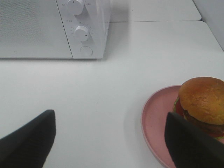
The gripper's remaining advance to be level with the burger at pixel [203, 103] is 13.0 cm.
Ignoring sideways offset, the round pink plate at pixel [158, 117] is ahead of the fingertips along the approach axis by 21.1 cm.
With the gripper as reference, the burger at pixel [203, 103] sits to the right.
